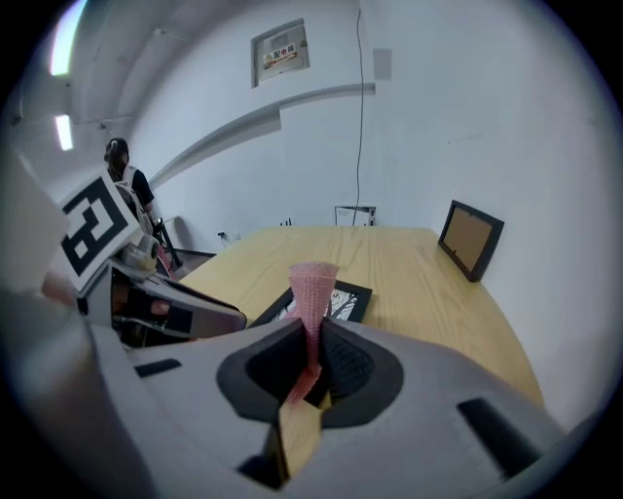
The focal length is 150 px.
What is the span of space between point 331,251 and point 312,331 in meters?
0.248

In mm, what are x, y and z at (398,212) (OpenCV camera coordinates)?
(575, -213, 876)

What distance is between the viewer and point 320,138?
2.929ft

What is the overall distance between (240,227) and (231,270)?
146.3 cm

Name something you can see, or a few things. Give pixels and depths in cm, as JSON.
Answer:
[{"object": "pink cloth", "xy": [313, 285], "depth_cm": 10.0}]

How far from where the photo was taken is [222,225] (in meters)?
1.676

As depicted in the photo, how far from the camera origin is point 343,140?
85.5 centimetres

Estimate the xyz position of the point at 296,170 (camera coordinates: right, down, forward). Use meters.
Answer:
(-0.118, -0.576, 1.050)

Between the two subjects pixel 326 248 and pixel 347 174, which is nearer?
pixel 326 248

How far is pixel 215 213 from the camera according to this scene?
5.343 feet

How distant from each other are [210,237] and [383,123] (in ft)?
7.550

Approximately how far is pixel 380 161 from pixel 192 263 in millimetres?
2700

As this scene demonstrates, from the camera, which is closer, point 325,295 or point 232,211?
point 325,295

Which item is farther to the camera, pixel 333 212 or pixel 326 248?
pixel 333 212

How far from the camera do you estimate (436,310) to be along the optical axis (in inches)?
5.97

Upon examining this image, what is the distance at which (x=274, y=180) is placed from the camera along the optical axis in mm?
1229

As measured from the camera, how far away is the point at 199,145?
1.208m

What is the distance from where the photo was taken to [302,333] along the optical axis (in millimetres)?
90
